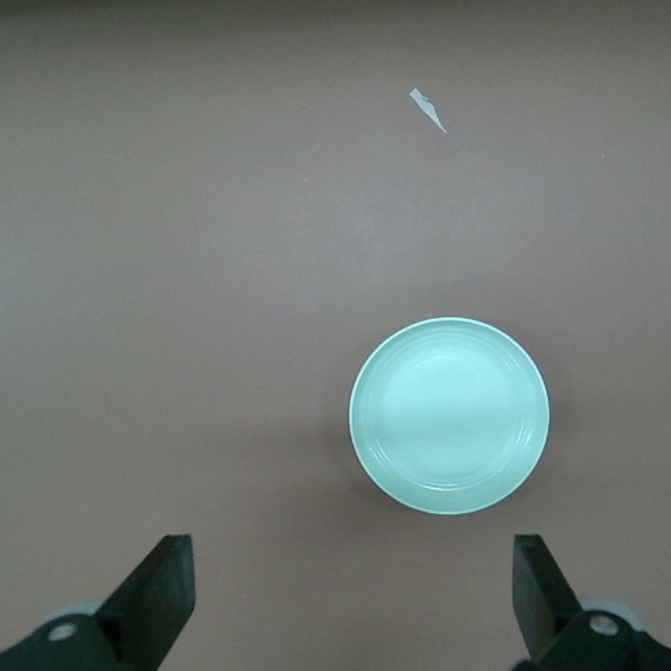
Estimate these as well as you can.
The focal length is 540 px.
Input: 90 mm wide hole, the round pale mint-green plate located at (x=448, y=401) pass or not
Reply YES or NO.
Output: NO
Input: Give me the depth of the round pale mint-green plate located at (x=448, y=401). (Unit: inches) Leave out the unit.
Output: 21.9
